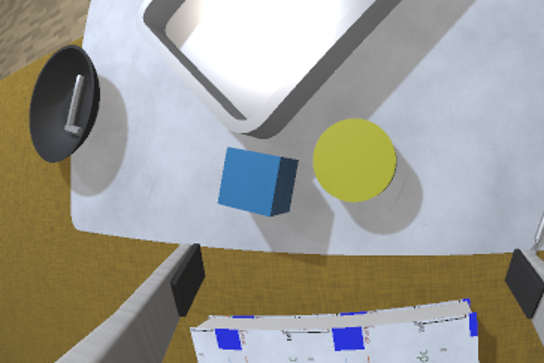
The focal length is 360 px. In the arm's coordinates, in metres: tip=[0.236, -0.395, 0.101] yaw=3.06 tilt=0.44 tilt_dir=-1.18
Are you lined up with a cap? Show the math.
Cap: at (354, 160)
Spot straight below the gripper: (385, 222)
Gap right in the picture ≈ -0.018 m
Gap up in the picture ≈ 0.037 m
Picture right, in the arm's axes = (cos(yaw), sin(yaw)) = (cos(3.06), sin(3.06)) = (-0.997, 0.082)
Picture up, in the arm's axes = (-sin(yaw), cos(yaw)) = (-0.082, -0.997)
Move = gap right × picture right + gap up × picture up = -0.018 × (-0.997, 0.082) + 0.037 × (-0.082, -0.997) = (0.015, -0.038) m
Goal = tip + move = (0.236, -0.395) + (0.015, -0.038) = (0.251, -0.433) m
Distance to move = √(0.015² + (-0.038)²) = 0.041 m
Lined up (within 0.02 m)? 0.041 ≥ 0.02, so no
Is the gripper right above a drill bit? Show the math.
Drill bit: at (543, 221)
Spot straight below the gripper: (385, 222)
Gap right in the picture ≈ 0.101 m
Gap up in the picture ≈ 0.001 m
Picture right, in the arm's axes = (cos(yaw), sin(yaw)) = (cos(3.06), sin(3.06)) = (-0.997, 0.082)
Picture up, in the arm's axes = (-sin(yaw), cos(yaw)) = (-0.082, -0.997)
Move = gap right × picture right + gap up × picture up = 0.101 × (-0.997, 0.082) + 0.001 × (-0.082, -0.997) = (-0.101, 0.007) m
Goal = tip + move = (0.236, -0.395) + (-0.101, 0.007) = (0.135, -0.388) m
Distance to move = √((-0.101)² + 0.007²) = 0.101 m
Lined up (within 0.02 m)? 0.101 ≥ 0.02, so no
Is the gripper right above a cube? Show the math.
Cube: at (257, 182)
Spot straight below the gripper: (385, 222)
Gap right in the picture ≈ -0.071 m
Gap up in the picture ≈ 0.022 m
Picture right, in the arm's axes = (cos(yaw), sin(yaw)) = (cos(3.06), sin(3.06)) = (-0.997, 0.082)
Picture up, in the arm's axes = (-sin(yaw), cos(yaw)) = (-0.082, -0.997)
Move = gap right × picture right + gap up × picture up = -0.071 × (-0.997, 0.082) + 0.022 × (-0.082, -0.997) = (0.069, -0.028) m
Goal = tip + move = (0.236, -0.395) + (0.069, -0.028) = (0.305, -0.423) m
Distance to move = √(0.069² + (-0.028)²) = 0.074 m
Lined up (within 0.02 m)? 0.074 ≥ 0.02, so no
